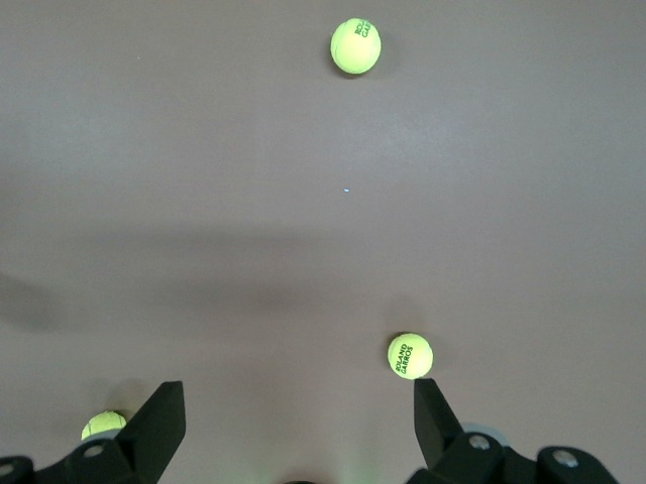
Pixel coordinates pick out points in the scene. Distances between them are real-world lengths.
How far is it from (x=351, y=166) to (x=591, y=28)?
1.273 feet

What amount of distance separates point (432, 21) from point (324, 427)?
66.1 cm

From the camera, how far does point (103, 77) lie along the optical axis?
0.577 meters

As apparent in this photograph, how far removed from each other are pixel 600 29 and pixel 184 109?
60.9cm

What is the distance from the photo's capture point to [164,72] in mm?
574

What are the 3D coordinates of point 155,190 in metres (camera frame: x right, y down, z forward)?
(-0.263, -0.083, 0.605)

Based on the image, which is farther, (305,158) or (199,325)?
(199,325)

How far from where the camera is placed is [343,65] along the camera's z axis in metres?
0.531

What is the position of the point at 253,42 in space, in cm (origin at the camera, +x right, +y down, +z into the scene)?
(-10.4, -29.2, 56.3)

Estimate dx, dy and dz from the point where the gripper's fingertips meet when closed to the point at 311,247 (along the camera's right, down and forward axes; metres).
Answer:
(-0.011, -0.054, 0.450)

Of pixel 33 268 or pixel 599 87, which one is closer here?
pixel 599 87

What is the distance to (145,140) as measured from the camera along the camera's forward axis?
0.592 metres

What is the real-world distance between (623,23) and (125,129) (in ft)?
2.413

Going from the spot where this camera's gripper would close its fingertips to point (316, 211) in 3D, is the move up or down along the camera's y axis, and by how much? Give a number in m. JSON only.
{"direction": "up", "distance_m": 0.110}

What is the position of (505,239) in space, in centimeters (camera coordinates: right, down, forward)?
(27.8, -0.6, 60.2)

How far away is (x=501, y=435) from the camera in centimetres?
66.1

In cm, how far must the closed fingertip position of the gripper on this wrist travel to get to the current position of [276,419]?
56.5

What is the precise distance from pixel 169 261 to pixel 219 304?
10.5 centimetres

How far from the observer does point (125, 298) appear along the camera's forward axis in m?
0.637

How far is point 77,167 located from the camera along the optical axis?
602mm

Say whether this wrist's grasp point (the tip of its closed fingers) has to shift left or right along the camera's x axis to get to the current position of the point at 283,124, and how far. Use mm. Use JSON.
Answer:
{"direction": "left", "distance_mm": 52}

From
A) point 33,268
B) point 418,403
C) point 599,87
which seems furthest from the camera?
point 33,268

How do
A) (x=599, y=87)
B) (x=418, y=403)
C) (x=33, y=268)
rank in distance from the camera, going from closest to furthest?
(x=418, y=403) → (x=599, y=87) → (x=33, y=268)

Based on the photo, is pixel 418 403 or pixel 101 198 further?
pixel 101 198

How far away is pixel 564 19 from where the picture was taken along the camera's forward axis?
21.49 inches

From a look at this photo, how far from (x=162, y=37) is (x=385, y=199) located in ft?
1.329

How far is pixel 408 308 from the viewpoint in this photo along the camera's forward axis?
2.055 ft
